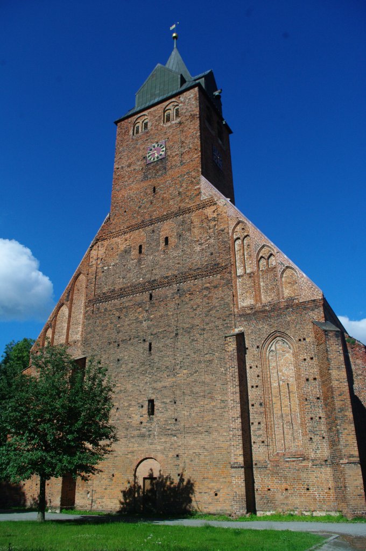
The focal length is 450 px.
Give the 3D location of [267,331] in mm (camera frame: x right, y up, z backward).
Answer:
(2953, -1953, -15836)

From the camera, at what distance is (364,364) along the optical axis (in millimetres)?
14992

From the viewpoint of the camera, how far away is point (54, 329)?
826 inches

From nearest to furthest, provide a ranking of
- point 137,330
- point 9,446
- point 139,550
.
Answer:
point 139,550 → point 9,446 → point 137,330

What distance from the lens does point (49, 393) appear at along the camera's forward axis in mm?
13477

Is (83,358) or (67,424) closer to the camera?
(67,424)

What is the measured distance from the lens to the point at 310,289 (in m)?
15.6

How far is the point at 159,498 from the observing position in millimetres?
15523

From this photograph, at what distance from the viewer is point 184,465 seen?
15.4 metres

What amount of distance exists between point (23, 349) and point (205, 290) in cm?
1962

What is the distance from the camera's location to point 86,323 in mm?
20078

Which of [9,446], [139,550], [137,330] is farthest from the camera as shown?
[137,330]

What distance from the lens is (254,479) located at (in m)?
14.2

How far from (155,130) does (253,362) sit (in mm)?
13839

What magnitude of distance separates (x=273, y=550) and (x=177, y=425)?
8404 mm

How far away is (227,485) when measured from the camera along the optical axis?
1432cm

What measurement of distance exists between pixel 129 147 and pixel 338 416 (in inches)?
676

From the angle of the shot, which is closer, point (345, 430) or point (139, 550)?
point (139, 550)

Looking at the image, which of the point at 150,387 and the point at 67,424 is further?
the point at 150,387

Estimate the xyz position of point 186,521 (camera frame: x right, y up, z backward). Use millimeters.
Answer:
(103, -7267, -13359)

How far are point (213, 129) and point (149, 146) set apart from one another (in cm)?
372

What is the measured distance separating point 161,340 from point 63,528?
7.72 m

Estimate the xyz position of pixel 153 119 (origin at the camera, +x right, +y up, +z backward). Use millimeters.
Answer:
(-1569, 8362, -24156)
